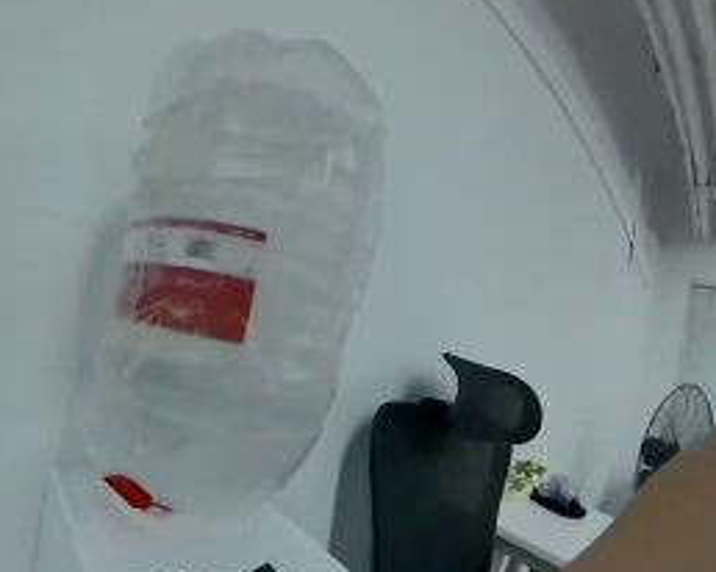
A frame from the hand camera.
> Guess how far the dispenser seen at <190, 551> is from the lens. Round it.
About 31 cm.
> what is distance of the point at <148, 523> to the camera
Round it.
About 31 cm.
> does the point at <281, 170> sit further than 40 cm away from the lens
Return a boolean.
False
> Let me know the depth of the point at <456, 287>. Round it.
About 102 cm.
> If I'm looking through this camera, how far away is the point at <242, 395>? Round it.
About 32 cm.
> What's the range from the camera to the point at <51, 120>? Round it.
About 39 cm.
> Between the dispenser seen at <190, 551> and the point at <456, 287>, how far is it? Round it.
About 83 cm.
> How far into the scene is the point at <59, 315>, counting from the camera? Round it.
About 39 cm.
